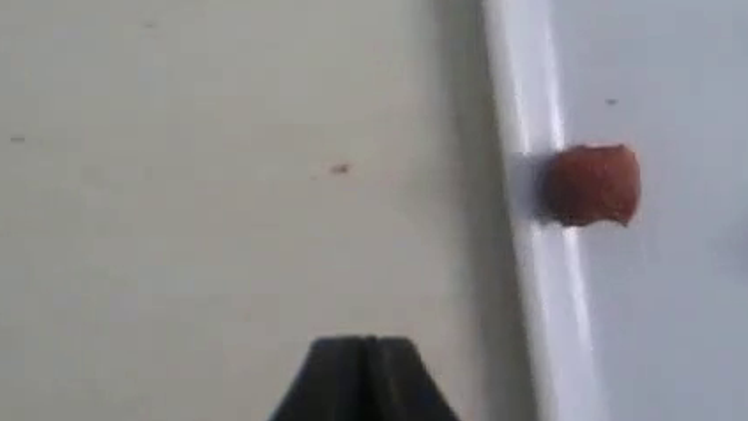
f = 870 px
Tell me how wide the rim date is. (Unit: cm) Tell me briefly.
Close to 2.9 centimeters.
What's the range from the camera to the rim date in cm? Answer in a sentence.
It's about 22.9 centimeters away.
